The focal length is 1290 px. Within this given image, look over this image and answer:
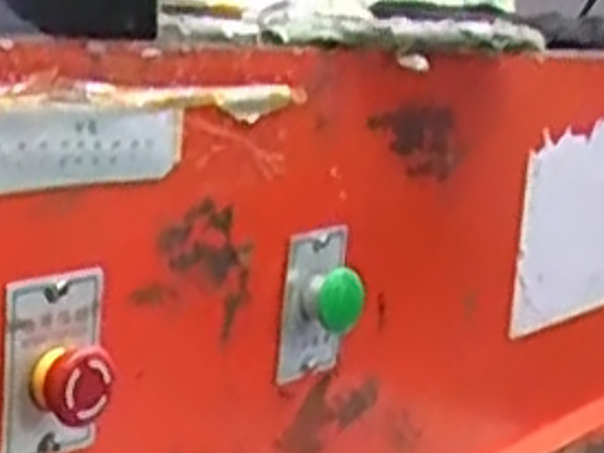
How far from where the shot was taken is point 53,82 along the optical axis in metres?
0.57

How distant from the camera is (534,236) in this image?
109.7 centimetres

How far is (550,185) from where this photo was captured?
1028 mm

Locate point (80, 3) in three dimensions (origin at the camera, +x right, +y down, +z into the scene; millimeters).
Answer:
(-100, -101, 584)

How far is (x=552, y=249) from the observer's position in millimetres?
1101

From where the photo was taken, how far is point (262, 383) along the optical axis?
2.465 feet

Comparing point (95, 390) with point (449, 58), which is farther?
point (449, 58)

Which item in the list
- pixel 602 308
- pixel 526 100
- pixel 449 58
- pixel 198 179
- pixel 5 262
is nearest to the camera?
pixel 5 262

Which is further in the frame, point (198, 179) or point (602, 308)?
point (602, 308)

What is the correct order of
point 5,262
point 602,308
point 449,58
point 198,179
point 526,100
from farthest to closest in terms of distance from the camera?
point 602,308
point 526,100
point 449,58
point 198,179
point 5,262

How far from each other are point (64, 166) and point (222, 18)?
0.14 meters

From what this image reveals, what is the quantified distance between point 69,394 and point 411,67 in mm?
298

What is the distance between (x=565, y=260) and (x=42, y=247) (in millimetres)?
625

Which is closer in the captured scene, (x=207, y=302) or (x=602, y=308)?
(x=207, y=302)

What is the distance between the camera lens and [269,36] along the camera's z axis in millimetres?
695

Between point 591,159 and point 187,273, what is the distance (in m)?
0.46

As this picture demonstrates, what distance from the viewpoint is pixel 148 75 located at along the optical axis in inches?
24.87

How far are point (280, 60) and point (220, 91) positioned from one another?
0.05 meters

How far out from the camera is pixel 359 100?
0.75m

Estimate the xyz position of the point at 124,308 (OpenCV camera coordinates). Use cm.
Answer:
(-8.9, 4.1, 64.4)

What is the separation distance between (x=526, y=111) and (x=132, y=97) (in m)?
0.39

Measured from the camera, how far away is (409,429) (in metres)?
0.90

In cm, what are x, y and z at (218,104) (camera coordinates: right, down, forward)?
(-4.2, -6.2, 65.7)
